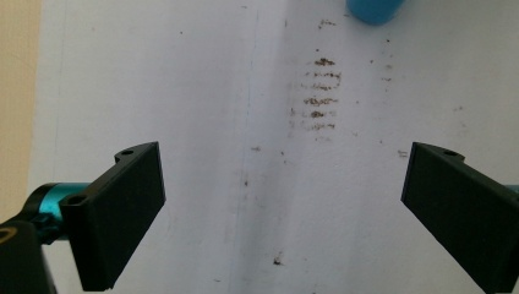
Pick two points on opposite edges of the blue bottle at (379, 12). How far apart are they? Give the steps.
Real size ≈ 3.3 cm
Edge pixels: (351, 12), (395, 12)
Size in the image = 395 − 351 = 44 px
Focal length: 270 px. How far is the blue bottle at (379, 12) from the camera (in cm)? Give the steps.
Distance from the camera = focal length × real size ÷ size in the image = 270 × 3.3 ÷ 44 = 20.2 cm
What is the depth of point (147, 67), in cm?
23.9
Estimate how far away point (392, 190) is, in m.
0.23
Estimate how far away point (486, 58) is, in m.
0.22
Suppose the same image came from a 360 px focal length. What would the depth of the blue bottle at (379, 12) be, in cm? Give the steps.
Distance from the camera = focal length × real size ÷ size in the image = 360 × 3.3 ÷ 44 = 27.0 cm
